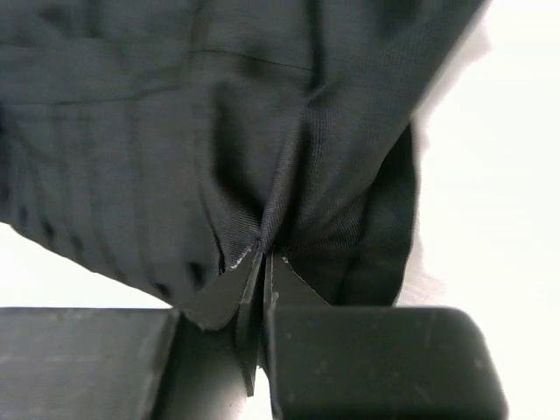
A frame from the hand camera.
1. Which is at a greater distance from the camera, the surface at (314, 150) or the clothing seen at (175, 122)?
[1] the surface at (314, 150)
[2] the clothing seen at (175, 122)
2
